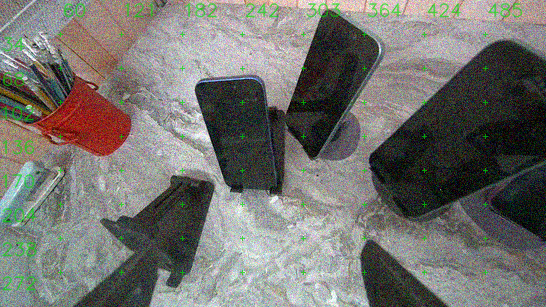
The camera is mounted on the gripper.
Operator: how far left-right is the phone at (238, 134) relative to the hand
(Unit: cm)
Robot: Left by 2.0 centimeters.
